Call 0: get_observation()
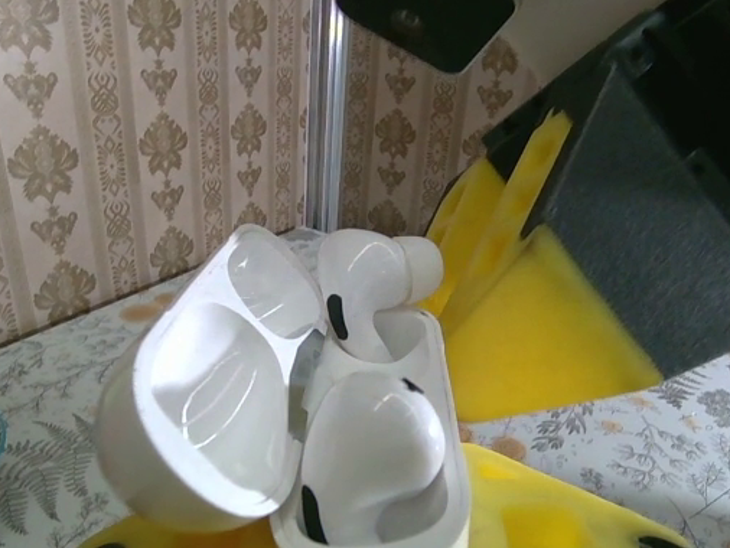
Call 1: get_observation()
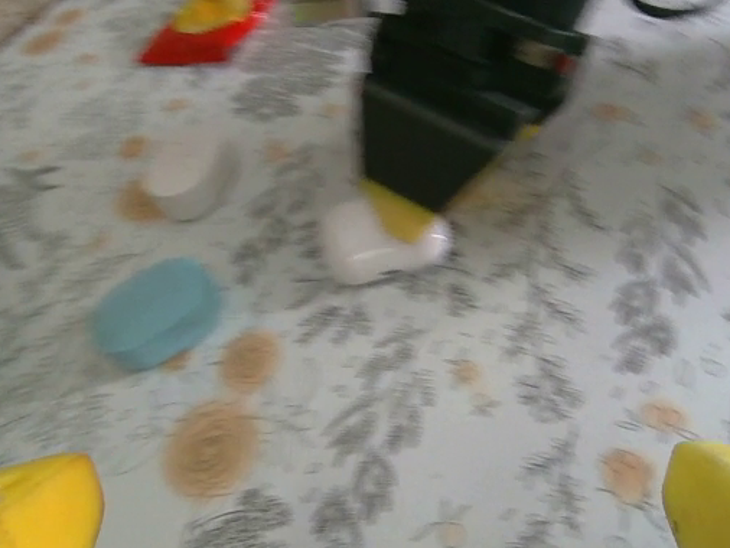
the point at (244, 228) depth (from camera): 0.308 metres.
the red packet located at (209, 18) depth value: 0.425 metres.
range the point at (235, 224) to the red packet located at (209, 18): 0.207 metres.
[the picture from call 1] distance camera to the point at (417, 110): 0.193 metres.
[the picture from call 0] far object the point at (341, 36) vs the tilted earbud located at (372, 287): The point at (341, 36).
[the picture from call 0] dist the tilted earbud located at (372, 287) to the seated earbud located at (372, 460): 0.040 metres.
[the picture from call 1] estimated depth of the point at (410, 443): 0.221 metres.
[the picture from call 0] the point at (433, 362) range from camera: 0.082 metres.
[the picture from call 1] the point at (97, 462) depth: 0.242 metres.
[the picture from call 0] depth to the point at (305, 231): 0.881 metres.
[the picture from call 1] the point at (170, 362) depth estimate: 0.265 metres.
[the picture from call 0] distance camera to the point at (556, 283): 0.092 metres.
